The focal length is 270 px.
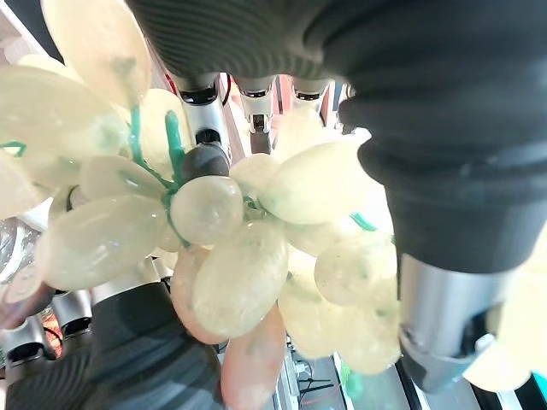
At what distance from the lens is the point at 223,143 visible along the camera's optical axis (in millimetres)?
129

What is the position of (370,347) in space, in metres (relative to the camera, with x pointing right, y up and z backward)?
(0.032, -0.044, -0.095)

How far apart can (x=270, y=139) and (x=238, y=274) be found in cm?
9.4

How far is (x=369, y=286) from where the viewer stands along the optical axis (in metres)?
0.093

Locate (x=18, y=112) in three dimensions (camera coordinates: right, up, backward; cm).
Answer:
(-11.1, 4.7, -11.4)

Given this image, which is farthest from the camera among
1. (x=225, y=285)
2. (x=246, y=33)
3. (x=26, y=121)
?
(x=26, y=121)

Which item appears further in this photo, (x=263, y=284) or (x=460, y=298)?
(x=263, y=284)

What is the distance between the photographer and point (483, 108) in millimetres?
47

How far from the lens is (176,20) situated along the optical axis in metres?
0.065

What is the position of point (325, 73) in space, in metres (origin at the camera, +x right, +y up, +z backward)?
(0.011, 0.036, -0.065)

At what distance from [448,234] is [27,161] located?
0.537 ft

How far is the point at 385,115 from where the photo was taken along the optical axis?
55 mm

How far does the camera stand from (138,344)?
0.107 metres

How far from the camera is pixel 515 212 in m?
0.056

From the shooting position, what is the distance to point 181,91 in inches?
4.15

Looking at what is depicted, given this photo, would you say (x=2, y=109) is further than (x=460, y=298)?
Yes

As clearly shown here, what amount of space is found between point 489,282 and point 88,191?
0.138m

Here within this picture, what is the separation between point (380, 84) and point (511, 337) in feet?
0.275

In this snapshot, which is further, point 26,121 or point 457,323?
point 26,121

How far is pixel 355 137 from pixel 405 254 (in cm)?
4.3

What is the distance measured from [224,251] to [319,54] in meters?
0.064

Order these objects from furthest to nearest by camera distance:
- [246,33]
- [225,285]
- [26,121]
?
1. [26,121]
2. [225,285]
3. [246,33]

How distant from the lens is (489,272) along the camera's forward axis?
65 mm
